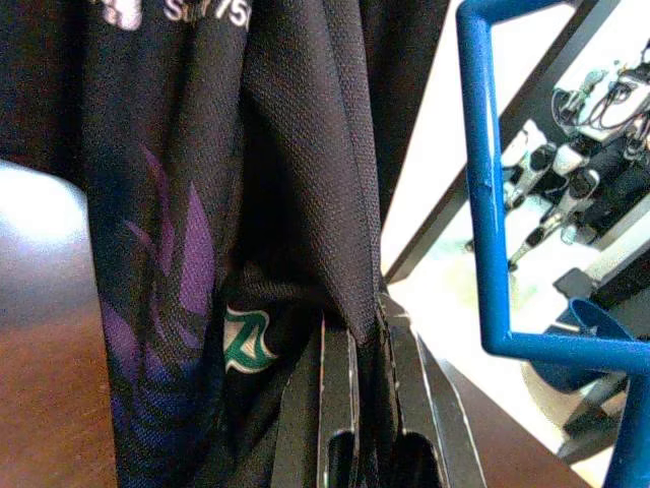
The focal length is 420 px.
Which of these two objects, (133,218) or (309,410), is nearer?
(309,410)

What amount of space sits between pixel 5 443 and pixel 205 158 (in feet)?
0.638

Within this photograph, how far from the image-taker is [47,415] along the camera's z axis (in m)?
0.200

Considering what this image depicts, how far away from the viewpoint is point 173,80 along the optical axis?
86mm

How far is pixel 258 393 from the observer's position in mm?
106

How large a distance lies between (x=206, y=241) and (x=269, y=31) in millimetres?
43

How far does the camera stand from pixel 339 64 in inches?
3.49

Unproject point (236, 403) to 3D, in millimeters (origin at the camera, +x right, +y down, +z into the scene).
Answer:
(-25, 43, 109)

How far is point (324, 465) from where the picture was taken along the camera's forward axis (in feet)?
0.202

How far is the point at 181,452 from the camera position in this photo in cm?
11.5

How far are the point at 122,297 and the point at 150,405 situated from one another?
28mm

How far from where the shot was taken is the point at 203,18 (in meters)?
0.078

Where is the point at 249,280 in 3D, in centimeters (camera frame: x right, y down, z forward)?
(-1.9, 0.9, 9.8)

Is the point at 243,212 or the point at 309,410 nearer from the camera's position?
the point at 309,410

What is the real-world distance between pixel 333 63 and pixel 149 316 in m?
0.068

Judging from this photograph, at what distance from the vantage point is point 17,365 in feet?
0.699

